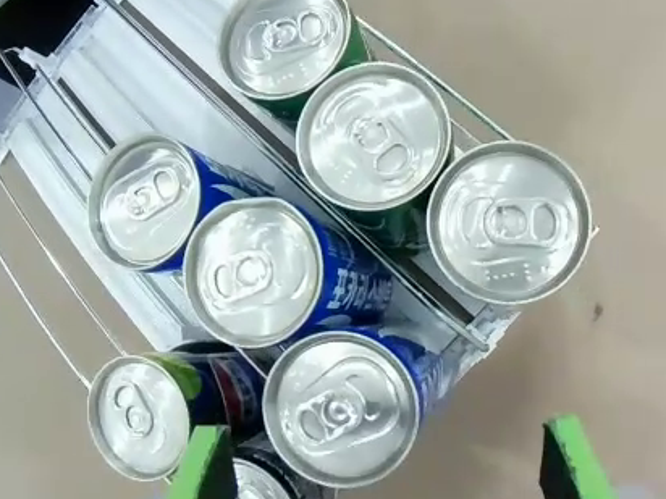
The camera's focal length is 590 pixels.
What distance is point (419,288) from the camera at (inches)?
12.3
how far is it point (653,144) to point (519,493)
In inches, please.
8.4
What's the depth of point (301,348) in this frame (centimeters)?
18.7
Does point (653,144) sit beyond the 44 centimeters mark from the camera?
no
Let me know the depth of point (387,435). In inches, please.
7.1
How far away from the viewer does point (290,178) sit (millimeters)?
342
